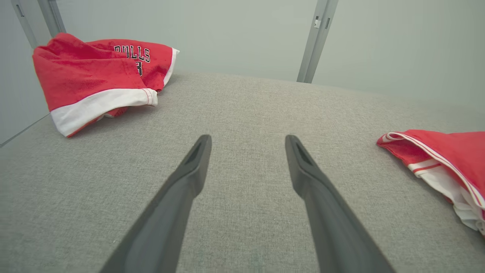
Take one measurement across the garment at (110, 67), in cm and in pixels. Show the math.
Physical size ≈ 21.6 cm
Edges: (44, 92), (169, 47)
Apparent size = sqrt((169 - 44)^2 + (92 - 47)^2) = 133 px
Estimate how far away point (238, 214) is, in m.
0.182
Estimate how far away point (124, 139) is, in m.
0.243
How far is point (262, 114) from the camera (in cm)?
31.0
